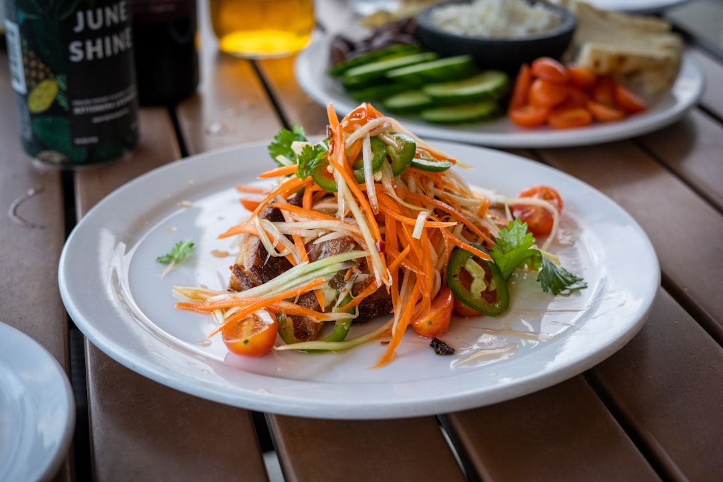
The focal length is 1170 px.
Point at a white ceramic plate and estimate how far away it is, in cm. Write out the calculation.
Location: (345, 381)
Opposite edges: (59, 281), (645, 316)
Size in the image = sqrt((645 - 59)^2 + (316 - 281)^2) = 587 px
Actual size: about 26.0 cm
Distance = focal length * actual size / size in the image = 1170 * 26.0 / 587 = 51.8 cm
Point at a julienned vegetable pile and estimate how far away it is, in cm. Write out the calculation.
Location: (373, 245)
Opposite edges: (174, 288), (559, 216)
Size in the image = sqrt((559 - 174)^2 + (288 - 216)^2) = 392 px
Actual size: about 18.0 cm
Distance = focal length * actual size / size in the image = 1170 * 18.0 / 392 = 53.7 cm
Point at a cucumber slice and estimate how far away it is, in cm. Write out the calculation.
Location: (382, 68)
Opposite edges: (341, 80), (437, 53)
Size in the image = sqrt((437 - 341)^2 + (80 - 53)^2) = 100 px
Actual size: about 6.8 cm
Distance = focal length * actual size / size in the image = 1170 * 6.8 / 100 = 79.6 cm
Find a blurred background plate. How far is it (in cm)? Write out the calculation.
Location: (503, 128)
Opposite edges: (300, 84), (694, 105)
Size in the image = sqrt((694 - 300)^2 + (105 - 84)^2) = 395 px
Actual size: about 25.6 cm
Distance = focal length * actual size / size in the image = 1170 * 25.6 / 395 = 75.8 cm
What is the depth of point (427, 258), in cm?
53.1
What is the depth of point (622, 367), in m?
0.516
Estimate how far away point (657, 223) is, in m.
0.651
